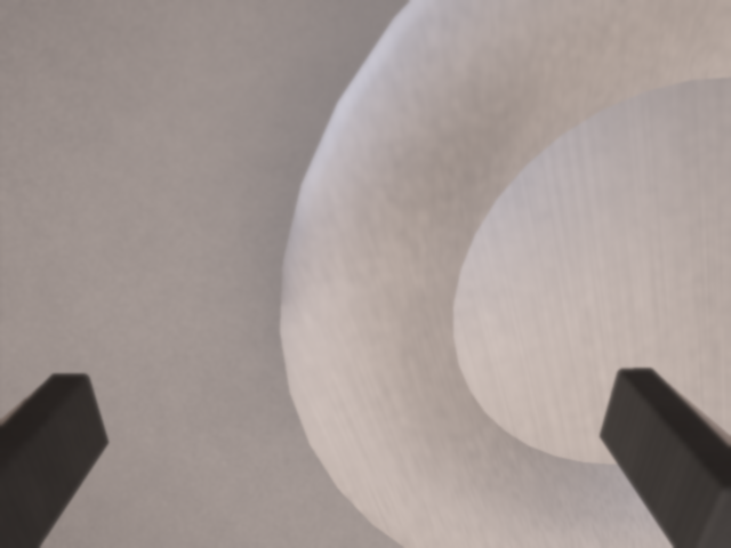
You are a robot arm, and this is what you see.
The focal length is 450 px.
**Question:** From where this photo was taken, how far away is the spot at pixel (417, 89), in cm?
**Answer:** approx. 7.5 centimeters

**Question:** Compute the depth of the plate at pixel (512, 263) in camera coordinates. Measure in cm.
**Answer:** approx. 10.0 centimeters

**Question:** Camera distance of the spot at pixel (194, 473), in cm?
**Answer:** approx. 12.8 centimeters

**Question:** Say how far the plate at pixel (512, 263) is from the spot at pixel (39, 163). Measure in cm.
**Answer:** approx. 10.2 centimeters

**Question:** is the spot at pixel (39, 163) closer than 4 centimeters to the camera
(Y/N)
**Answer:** N

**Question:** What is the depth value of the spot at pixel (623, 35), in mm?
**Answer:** approx. 77 millimeters

